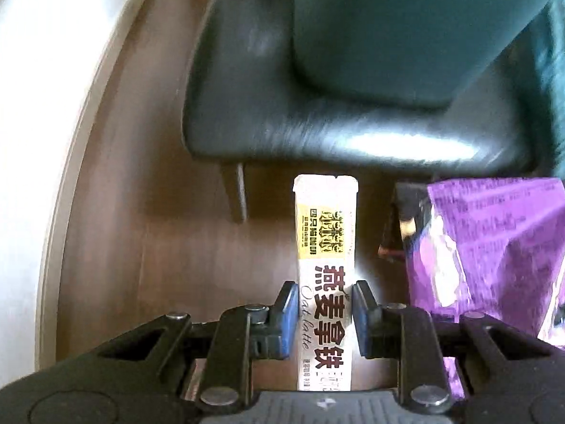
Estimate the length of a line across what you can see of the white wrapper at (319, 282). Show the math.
Physical span ≈ 1.9 cm
Edge pixels: (298, 282), (351, 282)
Span in pixels = 351 - 298 = 53 px
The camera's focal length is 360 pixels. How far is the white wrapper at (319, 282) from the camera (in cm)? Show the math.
Depth = focal length · physical span / span in pixels = 360 · 1.9 / 53 = 12.9 cm
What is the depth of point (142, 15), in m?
0.864
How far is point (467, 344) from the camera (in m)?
0.082
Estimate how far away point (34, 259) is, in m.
0.563
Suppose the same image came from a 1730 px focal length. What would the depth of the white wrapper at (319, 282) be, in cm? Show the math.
Depth = focal length · physical span / span in pixels = 1730 · 1.9 / 53 = 62.0 cm
